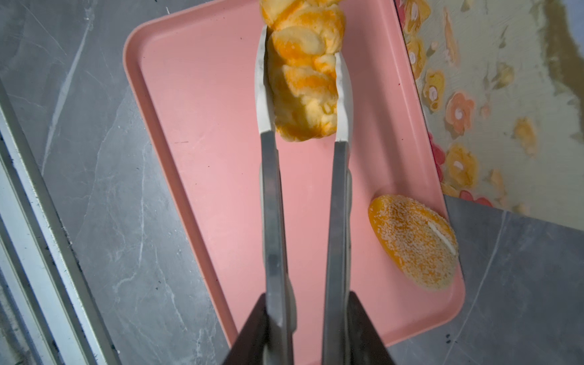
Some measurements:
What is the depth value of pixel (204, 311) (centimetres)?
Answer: 26.4
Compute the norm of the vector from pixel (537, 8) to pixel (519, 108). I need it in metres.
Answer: 0.053
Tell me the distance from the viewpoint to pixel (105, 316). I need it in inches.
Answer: 10.4
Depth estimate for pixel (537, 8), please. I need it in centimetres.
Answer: 11.3
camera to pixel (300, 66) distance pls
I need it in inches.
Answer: 5.1
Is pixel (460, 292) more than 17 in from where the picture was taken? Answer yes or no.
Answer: No
